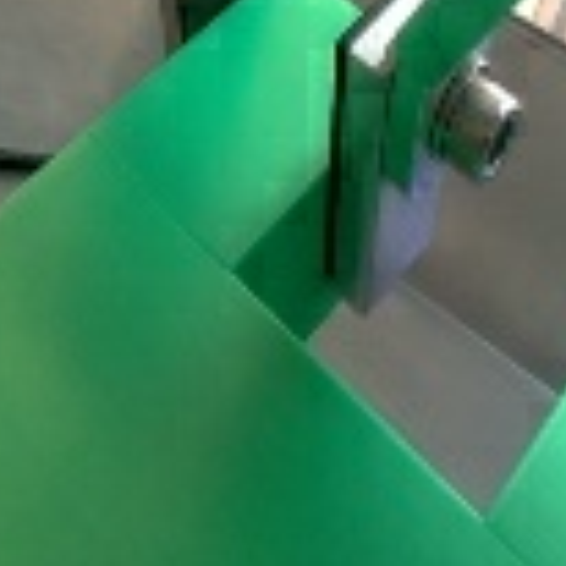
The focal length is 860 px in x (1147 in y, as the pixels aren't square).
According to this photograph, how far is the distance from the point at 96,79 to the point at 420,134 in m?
0.338

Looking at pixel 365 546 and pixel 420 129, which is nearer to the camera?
pixel 365 546

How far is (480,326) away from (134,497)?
0.476 meters

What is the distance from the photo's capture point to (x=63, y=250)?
0.376ft

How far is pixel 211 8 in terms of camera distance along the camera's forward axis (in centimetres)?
14.1

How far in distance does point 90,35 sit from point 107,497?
36.4 cm

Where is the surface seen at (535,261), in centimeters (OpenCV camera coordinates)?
(15.7, -1.0, 54.4)

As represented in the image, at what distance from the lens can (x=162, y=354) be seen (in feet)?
0.354

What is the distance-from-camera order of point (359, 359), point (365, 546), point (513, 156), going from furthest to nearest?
point (513, 156)
point (359, 359)
point (365, 546)

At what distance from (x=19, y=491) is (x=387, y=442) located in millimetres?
44

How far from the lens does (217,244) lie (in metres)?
0.116

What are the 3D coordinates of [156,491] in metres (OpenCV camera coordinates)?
(-0.015, 0.018, 0.098)

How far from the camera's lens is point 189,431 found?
10.3cm

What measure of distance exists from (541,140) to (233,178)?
0.463m

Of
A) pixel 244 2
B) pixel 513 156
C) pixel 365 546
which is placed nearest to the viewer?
pixel 365 546

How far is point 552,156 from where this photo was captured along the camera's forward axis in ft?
1.792

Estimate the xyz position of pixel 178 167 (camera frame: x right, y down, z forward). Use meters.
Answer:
(-0.015, -0.012, 0.122)

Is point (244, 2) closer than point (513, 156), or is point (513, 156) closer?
point (244, 2)

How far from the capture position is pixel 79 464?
10.0 cm

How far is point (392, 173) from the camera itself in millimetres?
122

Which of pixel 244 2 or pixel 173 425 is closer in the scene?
pixel 173 425

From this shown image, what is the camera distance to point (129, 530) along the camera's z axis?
96mm

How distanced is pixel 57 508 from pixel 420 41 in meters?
0.063
